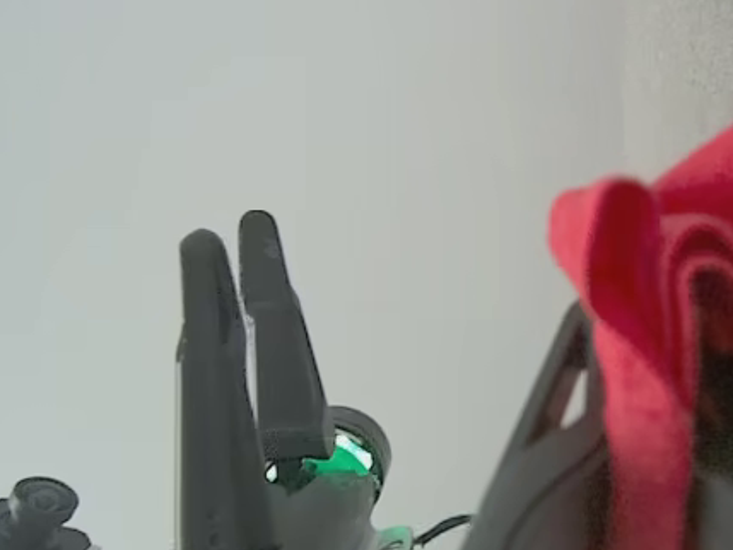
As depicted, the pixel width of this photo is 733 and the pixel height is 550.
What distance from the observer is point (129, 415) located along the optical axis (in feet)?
2.72

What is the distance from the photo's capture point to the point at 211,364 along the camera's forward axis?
243 millimetres

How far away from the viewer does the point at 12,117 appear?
2.644 ft

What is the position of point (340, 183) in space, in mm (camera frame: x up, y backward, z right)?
(82, -781, -20)

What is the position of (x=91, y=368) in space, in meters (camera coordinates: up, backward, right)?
(-0.081, -0.827, -0.229)

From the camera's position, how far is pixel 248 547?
0.769 feet

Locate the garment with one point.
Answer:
(651, 417)

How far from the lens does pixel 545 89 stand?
74.9 cm

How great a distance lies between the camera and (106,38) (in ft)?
2.58

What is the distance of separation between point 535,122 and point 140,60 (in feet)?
1.10

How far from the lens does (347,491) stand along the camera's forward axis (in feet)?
0.84

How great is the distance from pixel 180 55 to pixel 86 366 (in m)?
0.28

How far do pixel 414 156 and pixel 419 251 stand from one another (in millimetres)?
87

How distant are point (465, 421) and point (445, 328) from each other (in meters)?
0.09

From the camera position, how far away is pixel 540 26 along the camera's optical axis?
741 millimetres
